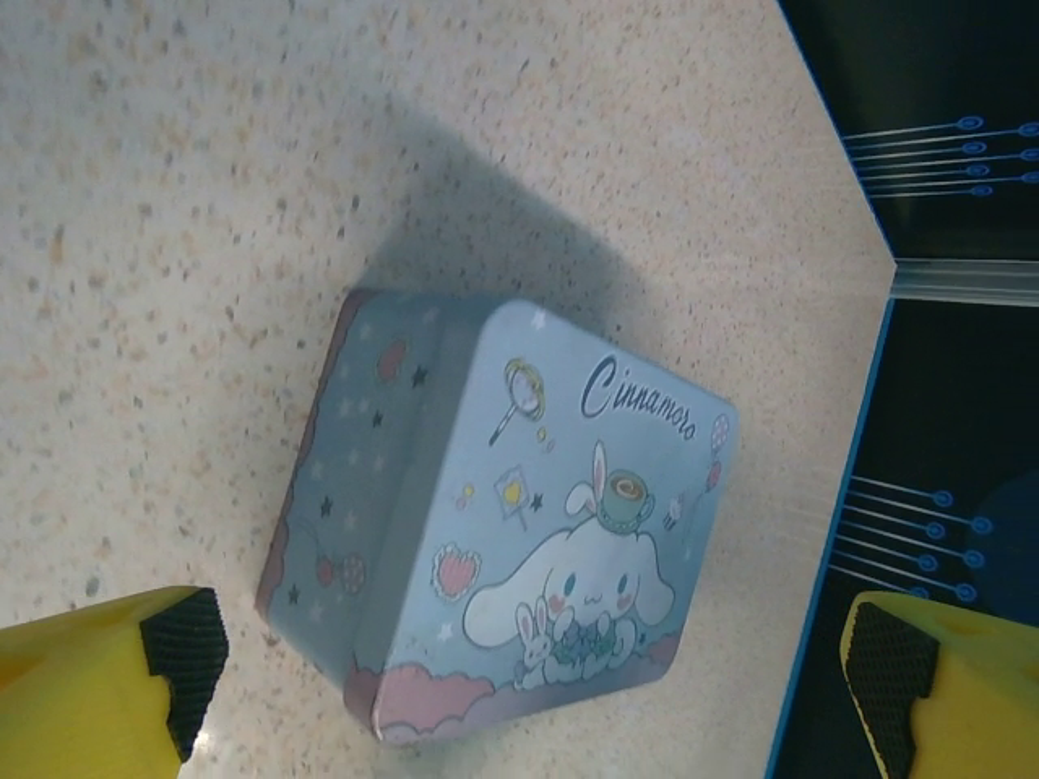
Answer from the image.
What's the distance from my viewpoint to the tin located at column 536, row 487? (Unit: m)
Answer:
about 0.195 m
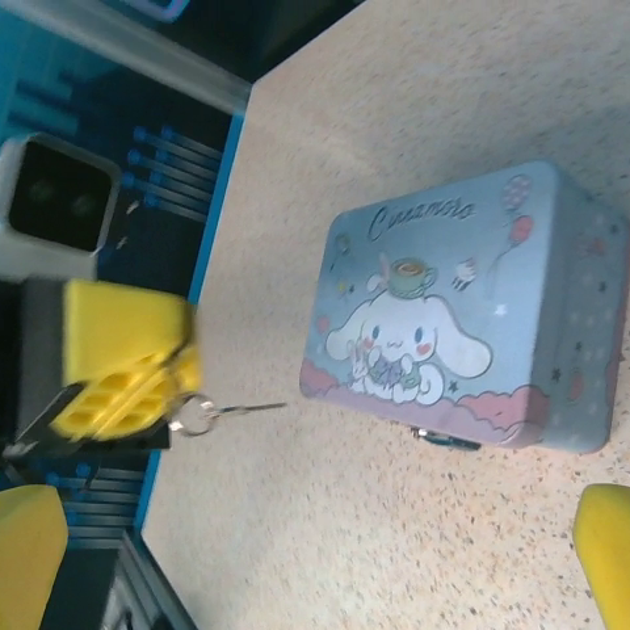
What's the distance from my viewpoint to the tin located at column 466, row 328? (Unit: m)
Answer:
about 0.242 m
